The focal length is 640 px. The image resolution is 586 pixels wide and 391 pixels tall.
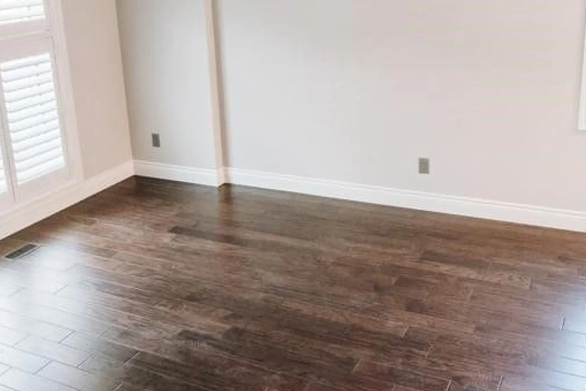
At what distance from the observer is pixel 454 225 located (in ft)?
15.2

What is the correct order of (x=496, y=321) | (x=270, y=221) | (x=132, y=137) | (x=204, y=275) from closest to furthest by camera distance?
1. (x=496, y=321)
2. (x=204, y=275)
3. (x=270, y=221)
4. (x=132, y=137)

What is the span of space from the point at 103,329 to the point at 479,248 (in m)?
2.41

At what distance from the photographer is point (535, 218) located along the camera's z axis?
4.57m

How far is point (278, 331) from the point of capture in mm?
3475

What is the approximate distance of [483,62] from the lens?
4.35m

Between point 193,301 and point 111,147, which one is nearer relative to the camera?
point 193,301

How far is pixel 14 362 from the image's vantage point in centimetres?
334

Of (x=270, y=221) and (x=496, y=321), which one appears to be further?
(x=270, y=221)

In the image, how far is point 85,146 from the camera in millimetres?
5369

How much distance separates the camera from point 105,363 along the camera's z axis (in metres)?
3.28

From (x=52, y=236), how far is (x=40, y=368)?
1644 mm

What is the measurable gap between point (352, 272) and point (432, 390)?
3.86 feet

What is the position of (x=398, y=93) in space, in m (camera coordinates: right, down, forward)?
(0.79, -0.77, 4.69)

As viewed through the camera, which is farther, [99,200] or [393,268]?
[99,200]

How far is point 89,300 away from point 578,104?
3351 millimetres

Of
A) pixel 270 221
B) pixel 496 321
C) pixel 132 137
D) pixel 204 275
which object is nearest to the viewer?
pixel 496 321

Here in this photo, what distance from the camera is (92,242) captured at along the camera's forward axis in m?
4.62

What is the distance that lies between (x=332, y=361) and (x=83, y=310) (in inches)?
59.2

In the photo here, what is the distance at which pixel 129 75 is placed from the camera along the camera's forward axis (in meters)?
5.60

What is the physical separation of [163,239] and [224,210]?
630mm

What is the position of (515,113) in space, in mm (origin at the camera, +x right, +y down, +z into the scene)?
(1557, -575, 4386)

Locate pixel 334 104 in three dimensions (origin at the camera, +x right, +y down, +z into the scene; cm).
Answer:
(32, -72, 495)
